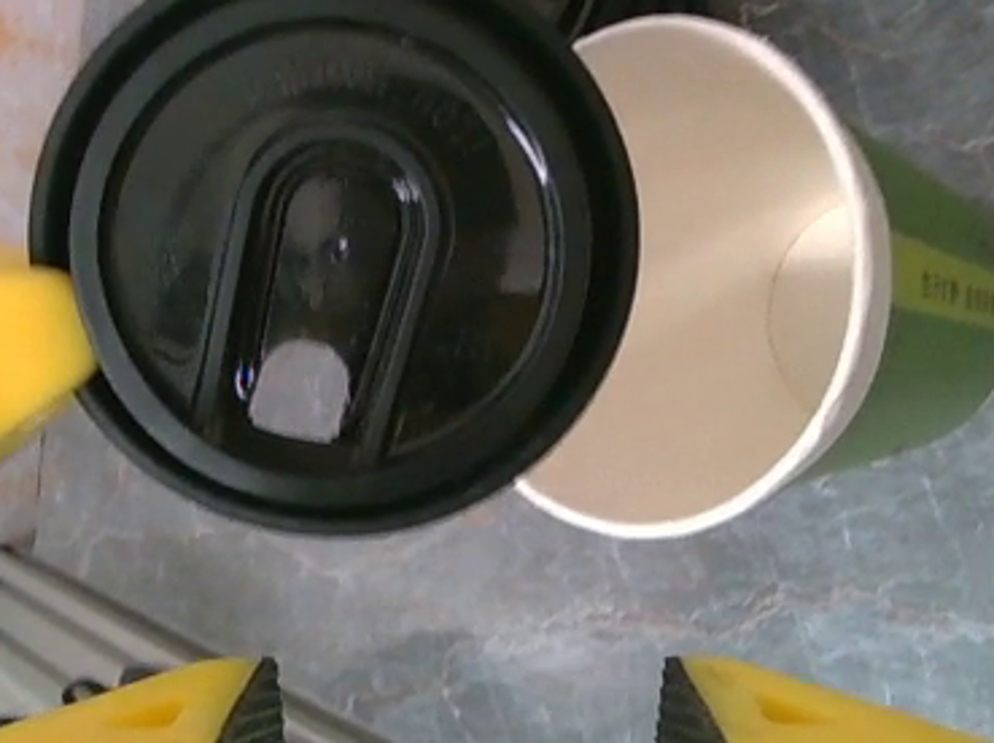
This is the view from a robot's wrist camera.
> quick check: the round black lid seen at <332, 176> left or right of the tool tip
left
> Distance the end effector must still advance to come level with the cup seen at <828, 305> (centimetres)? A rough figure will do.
17
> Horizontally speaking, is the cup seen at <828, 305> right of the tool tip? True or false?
True
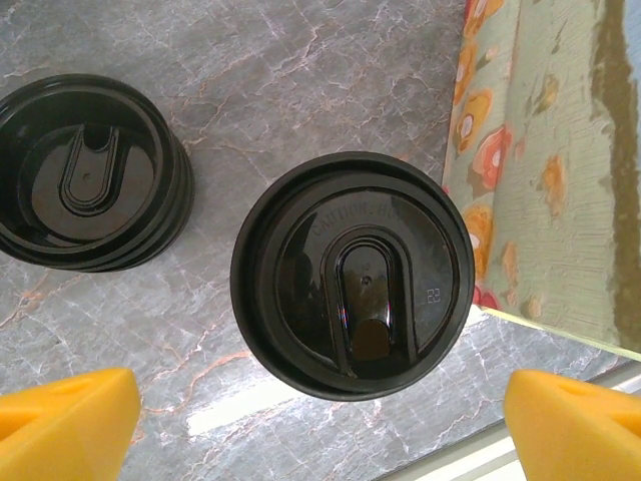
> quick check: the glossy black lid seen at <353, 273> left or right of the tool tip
right
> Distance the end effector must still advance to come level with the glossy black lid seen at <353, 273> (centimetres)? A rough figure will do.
4
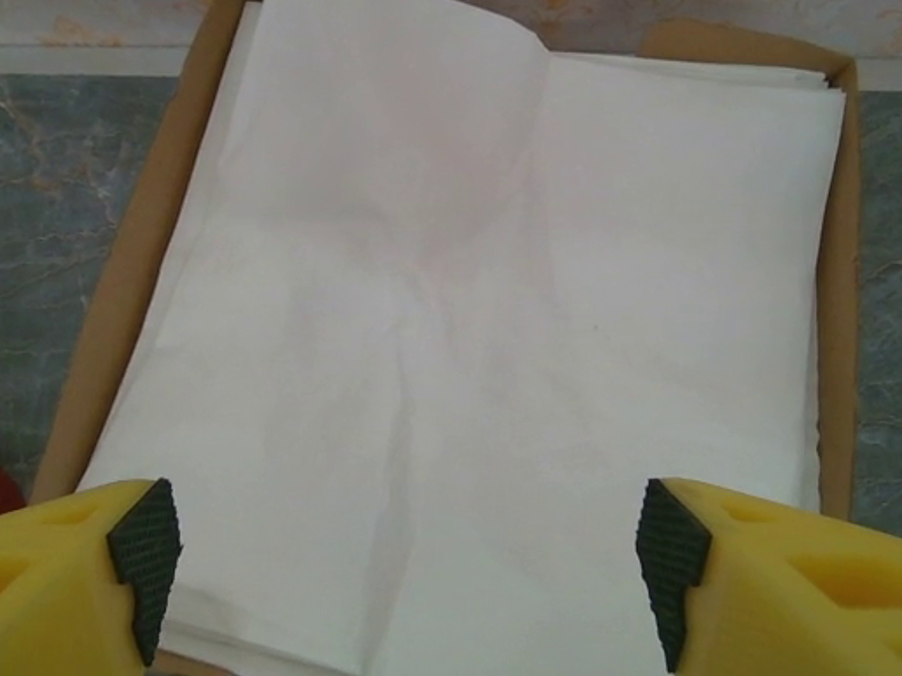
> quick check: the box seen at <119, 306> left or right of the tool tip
left
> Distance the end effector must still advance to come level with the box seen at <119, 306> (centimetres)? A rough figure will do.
11
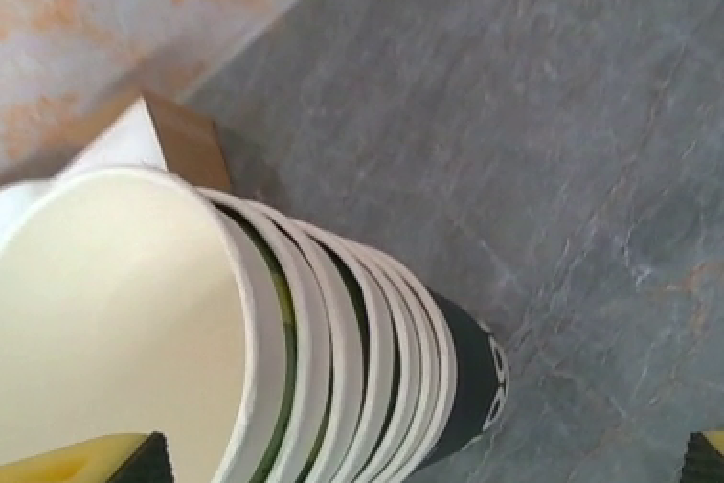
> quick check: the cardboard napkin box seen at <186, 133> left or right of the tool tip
left
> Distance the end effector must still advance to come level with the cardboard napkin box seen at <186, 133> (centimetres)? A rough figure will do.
31
